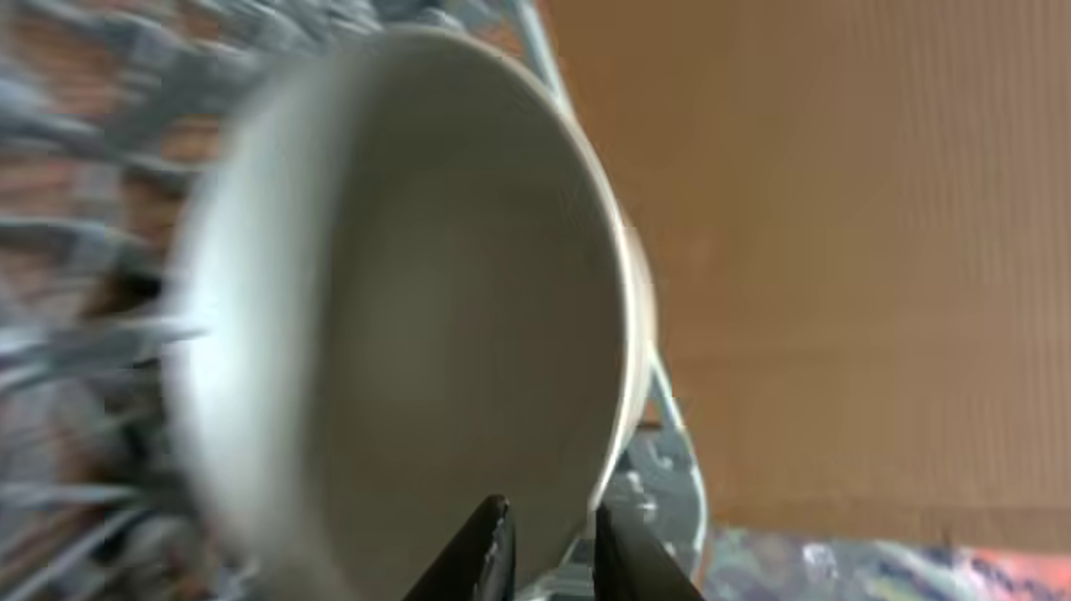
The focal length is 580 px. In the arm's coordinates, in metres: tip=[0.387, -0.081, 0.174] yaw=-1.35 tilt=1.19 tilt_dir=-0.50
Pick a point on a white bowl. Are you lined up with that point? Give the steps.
White bowl: pixel (401, 302)
Spot straight below the gripper: (109, 518)
Error right in the picture ≈ 0.025 m
Error up in the picture ≈ 0.061 m
Picture right, in the arm's axes = (cos(yaw), sin(yaw)) = (cos(-1.35), sin(-1.35)) = (0.219, -0.976)
Picture up, in the arm's axes = (-sin(yaw), cos(yaw)) = (0.976, 0.219)
Move = error right × picture right + error up × picture up = 0.025 × (0.219, -0.976) + 0.061 × (0.976, 0.219) = (0.065, -0.011) m
New position = tip + move = (0.387, -0.081) + (0.065, -0.011) = (0.452, -0.092) m
Distance to move = √(0.065² + (-0.011)²) = 0.066 m
Lined up (within 0.02 m)? 0.066 ≥ 0.02, so no
